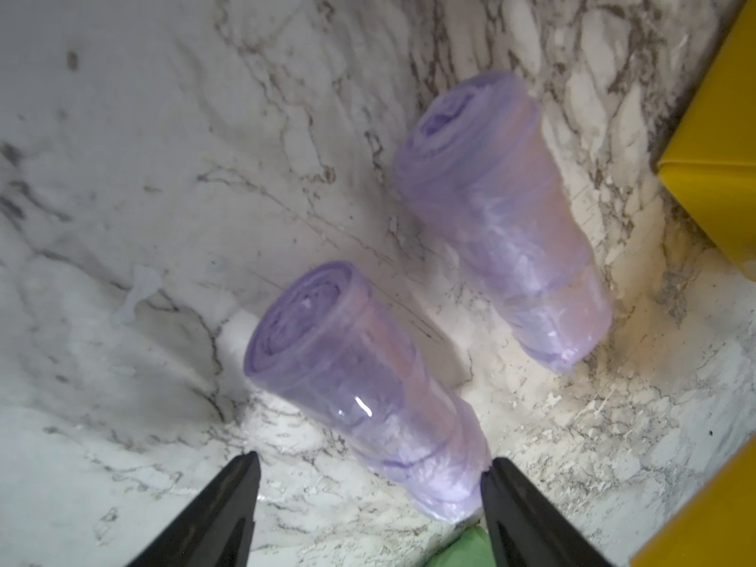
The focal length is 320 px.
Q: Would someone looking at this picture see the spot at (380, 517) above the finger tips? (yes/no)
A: no
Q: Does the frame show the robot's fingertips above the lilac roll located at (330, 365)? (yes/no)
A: no
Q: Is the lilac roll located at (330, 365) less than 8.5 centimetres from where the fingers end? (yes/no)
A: yes
